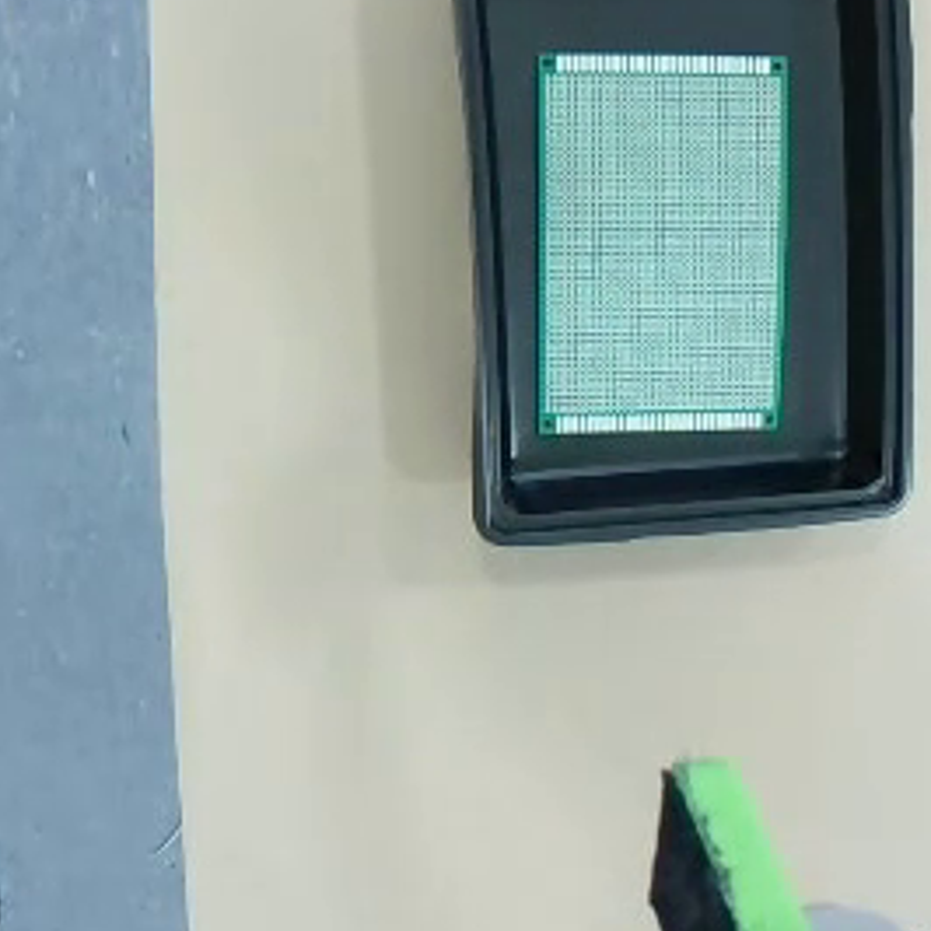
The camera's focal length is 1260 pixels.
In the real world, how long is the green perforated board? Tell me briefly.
Roughly 119 mm.
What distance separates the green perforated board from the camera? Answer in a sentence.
The green perforated board sits about 377 mm away.
